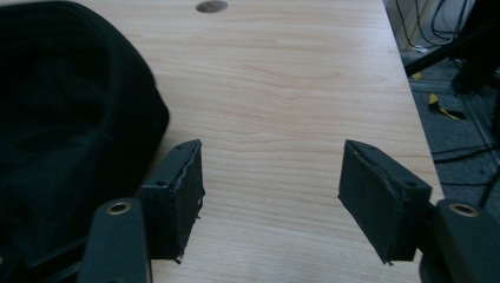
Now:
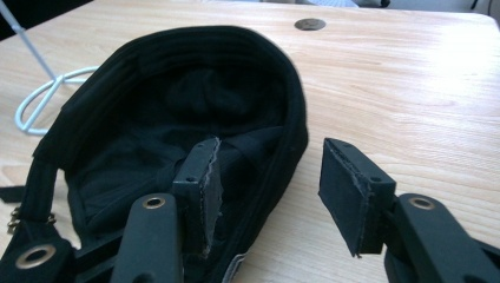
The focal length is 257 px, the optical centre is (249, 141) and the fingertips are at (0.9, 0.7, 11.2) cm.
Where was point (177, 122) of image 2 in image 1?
[41, 123]
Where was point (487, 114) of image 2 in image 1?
[366, 82]
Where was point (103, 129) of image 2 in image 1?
out of view
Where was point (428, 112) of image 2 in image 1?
[315, 85]
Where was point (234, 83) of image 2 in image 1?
[93, 71]
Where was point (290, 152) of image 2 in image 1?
[106, 142]
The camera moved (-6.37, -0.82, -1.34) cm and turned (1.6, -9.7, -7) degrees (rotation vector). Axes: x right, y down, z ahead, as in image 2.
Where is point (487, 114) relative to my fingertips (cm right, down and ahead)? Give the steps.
Same point in image 1: (366, 82)
Lens distortion: small
With the camera's turn undone = (366, 82) rotated by (-1.6, 9.7, 7) degrees = (429, 103)
Parallax in x = 429 - 487 = -58 px
Pixels from centre = 429 - 249 = 180 px
Depth = (focal length * move right - pixels from centre * move ahead) / parallax = (257 * (-6.37) - 180 * (-1.34)) / (-58) = (-1637.09 - (-241.2)) / (-58) = -1395.89 / (-58) = 24.1 cm
Right of the camera ~ 22.5 cm
Down from the camera ~ -2.5 cm
From the fingertips = (right, down, depth) - fingertips = (22.5, -2.5, 24.1) - (0.9, 0.7, 11.2) = (21.6, -3.2, 12.9) cm
Between the fingers? no
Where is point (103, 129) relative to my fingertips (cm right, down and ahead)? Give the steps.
Same point in image 1: out of view, so can't triangulate
Estimated depth ~ 22.6 cm
Right of the camera ~ -13.0 cm
Down from the camera ~ -1.1 cm
From the fingertips = (right, down, depth) - fingertips = (-13.0, -1.1, 22.6) - (0.9, 0.7, 11.2) = (-13.9, -1.8, 11.4) cm
Between the fingers? no
